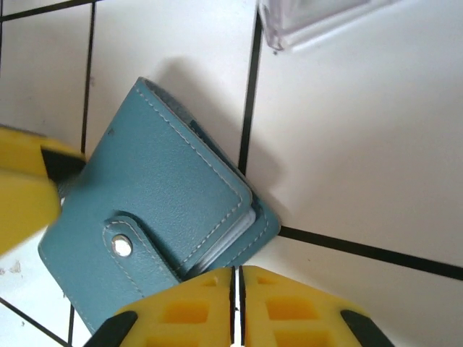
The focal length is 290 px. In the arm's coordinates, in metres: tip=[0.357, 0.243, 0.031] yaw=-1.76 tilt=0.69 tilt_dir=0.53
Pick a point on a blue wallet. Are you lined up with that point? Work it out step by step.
Blue wallet: pixel (161, 211)
Where the gripper would land if lowered vertically: (260, 267)
Gap right in the picture ≈ -0.031 m
Gap up in the picture ≈ 0.022 m
Picture right, in the arm's axes = (cos(yaw), sin(yaw)) = (cos(-1.76), sin(-1.76)) = (-0.188, -0.982)
Picture up, in the arm's axes = (-sin(yaw), cos(yaw)) = (0.982, -0.188)
Move = gap right × picture right + gap up × picture up = -0.031 × (-0.188, -0.982) + 0.022 × (0.982, -0.188) = (0.027, 0.026) m
Target = tip + move = (0.357, 0.243) + (0.027, 0.026) = (0.384, 0.269) m
Length of the move = √(0.027² + 0.026²) = 0.037 m
Lined up (within 0.02 m)? 0.037 ≥ 0.02, so no
